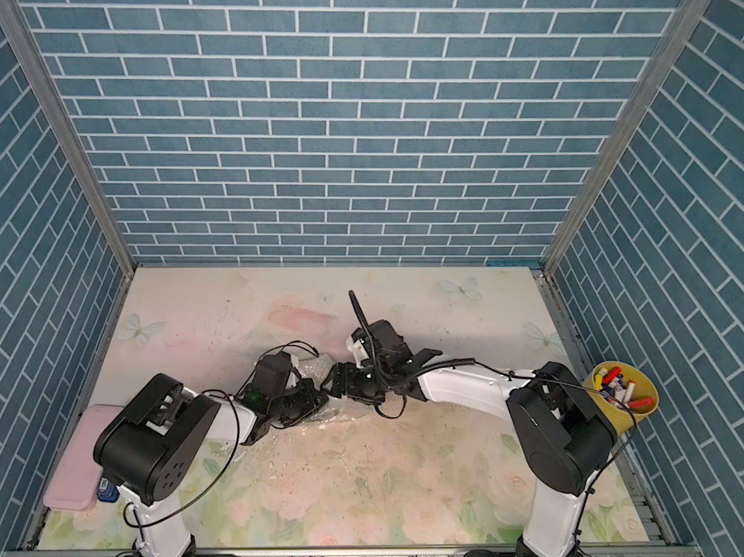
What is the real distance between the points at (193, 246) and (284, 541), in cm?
79.0
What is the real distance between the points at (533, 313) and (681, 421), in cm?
40.1
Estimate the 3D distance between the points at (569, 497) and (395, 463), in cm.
40.3
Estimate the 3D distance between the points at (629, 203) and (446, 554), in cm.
81.7
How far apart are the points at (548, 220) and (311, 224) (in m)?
0.62
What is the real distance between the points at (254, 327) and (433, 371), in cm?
55.4
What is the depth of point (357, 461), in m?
0.89
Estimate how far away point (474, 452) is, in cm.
89.9
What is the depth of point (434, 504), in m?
0.83
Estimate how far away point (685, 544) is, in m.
0.82
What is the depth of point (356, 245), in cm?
122.6
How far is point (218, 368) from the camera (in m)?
1.02
